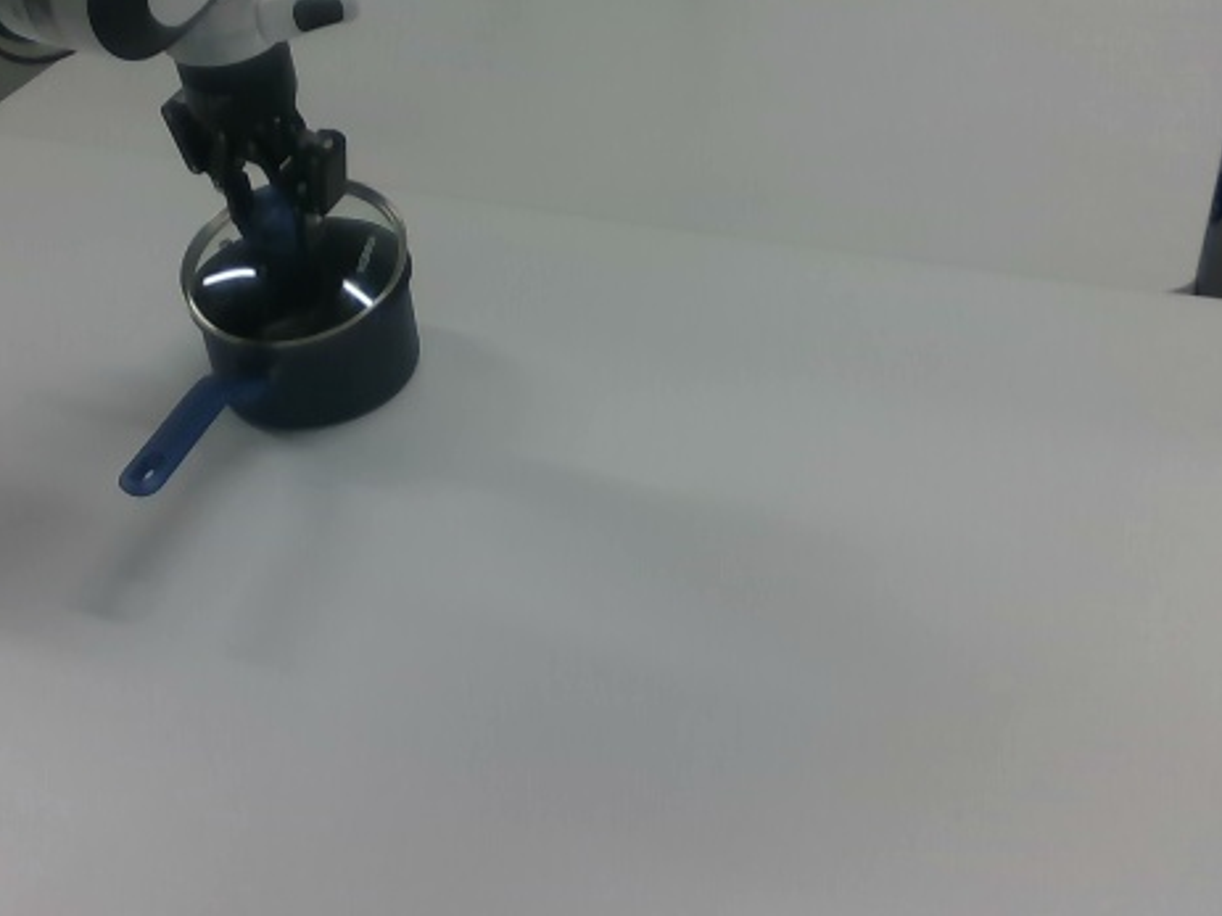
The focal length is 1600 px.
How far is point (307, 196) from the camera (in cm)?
110.1
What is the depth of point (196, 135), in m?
1.13
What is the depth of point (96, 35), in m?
0.88
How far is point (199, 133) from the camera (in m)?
1.13
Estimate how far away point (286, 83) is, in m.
1.05
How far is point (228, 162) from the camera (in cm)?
111.5
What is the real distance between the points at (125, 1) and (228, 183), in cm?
28.3
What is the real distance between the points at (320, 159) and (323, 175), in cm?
1.4
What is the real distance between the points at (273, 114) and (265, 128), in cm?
2.0
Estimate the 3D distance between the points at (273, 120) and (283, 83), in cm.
2.7
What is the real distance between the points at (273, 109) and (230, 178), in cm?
11.0
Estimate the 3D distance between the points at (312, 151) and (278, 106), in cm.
3.7
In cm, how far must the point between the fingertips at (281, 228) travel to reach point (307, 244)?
3.5
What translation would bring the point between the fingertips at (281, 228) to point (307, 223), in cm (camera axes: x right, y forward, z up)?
2.3, -3.6, 0.2
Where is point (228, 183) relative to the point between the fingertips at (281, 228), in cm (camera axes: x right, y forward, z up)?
-3.6, -1.7, 3.1
